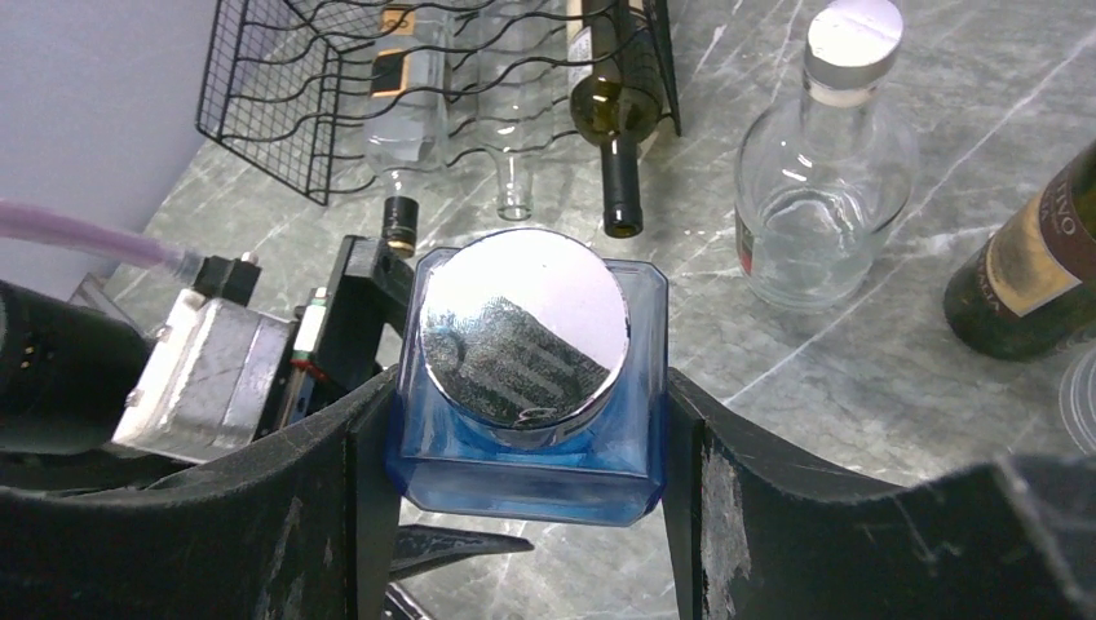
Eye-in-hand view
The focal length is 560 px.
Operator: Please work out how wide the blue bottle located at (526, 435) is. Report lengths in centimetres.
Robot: 5.8
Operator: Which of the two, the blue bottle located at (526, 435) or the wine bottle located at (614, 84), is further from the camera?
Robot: wine bottle
